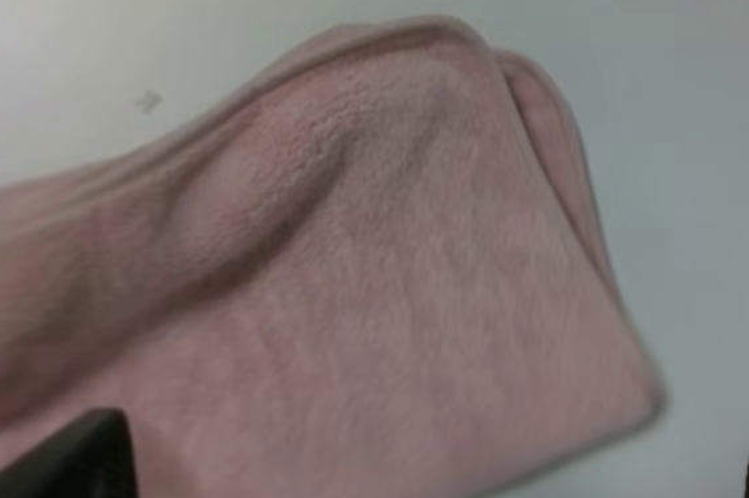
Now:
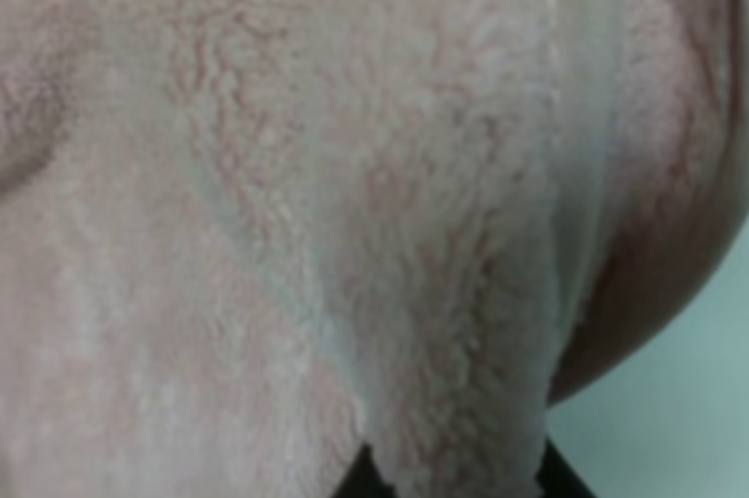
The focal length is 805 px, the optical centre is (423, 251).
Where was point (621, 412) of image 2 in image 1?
out of view
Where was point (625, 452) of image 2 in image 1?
out of view
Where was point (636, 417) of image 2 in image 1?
out of view
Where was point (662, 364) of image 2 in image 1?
out of view
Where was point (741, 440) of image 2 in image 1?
out of view
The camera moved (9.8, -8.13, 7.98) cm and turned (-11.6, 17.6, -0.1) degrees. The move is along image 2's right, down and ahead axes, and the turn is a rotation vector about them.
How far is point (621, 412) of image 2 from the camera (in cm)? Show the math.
Match in image 1: out of view, so can't triangulate
Depth by eye: about 36.8 cm
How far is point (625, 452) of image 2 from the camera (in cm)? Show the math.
Match in image 1: out of view, so can't triangulate
Depth by eye: about 37.5 cm
